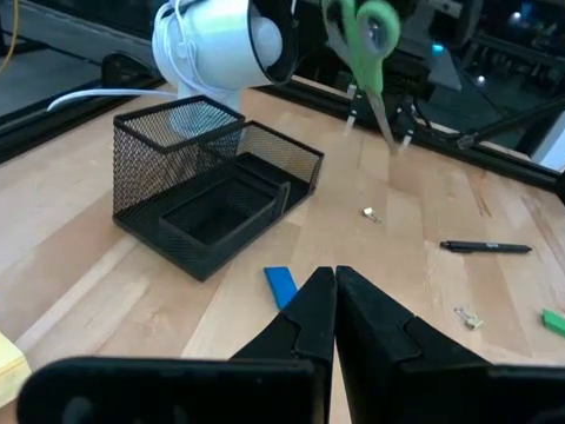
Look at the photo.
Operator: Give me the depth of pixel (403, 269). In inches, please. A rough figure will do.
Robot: I'd say 15 inches.
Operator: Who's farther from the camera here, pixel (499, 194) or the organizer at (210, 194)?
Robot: Pixel (499, 194), it's more distant.
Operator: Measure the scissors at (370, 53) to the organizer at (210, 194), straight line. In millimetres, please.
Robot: About 191 millimetres.
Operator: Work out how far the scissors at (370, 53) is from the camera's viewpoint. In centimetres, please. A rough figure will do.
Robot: 32 centimetres, roughly.
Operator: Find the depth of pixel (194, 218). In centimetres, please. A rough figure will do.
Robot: Looks like 35 centimetres.
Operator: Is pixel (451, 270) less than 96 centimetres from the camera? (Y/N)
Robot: Y
